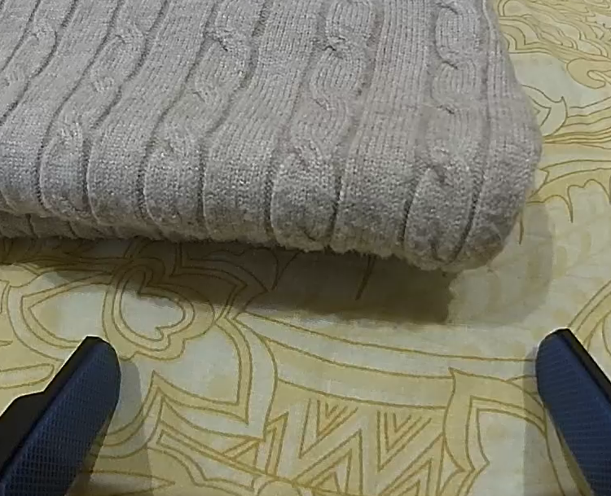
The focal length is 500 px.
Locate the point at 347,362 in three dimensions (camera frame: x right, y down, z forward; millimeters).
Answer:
(10, 27, 117)

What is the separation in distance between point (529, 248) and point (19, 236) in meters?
0.153

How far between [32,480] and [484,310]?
0.108 metres

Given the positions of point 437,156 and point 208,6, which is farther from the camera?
point 208,6

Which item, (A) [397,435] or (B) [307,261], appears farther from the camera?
(B) [307,261]

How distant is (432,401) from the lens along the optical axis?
10.9 cm

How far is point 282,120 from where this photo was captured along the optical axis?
0.332 feet

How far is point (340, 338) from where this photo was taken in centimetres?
12.0

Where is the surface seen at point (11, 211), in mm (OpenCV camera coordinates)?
(-80, -8, 118)

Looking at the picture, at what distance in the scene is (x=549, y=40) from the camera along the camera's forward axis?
7.12 inches

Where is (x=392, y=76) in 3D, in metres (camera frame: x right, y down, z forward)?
(0.019, -0.038, 0.106)

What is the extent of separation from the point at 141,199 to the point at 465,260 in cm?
6.9

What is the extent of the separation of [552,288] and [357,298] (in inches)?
2.08

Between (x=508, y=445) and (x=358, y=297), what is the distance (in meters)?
0.053

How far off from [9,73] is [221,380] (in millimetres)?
101

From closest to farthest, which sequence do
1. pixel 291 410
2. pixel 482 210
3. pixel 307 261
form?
pixel 482 210 < pixel 291 410 < pixel 307 261

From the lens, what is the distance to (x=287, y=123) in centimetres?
10.1

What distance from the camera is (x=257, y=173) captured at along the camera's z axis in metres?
0.097

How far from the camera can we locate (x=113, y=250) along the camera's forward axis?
0.465 feet

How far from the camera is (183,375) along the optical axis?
12.0 cm

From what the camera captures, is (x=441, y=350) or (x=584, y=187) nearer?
(x=441, y=350)

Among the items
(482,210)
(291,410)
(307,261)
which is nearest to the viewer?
(482,210)

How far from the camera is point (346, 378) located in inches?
4.51
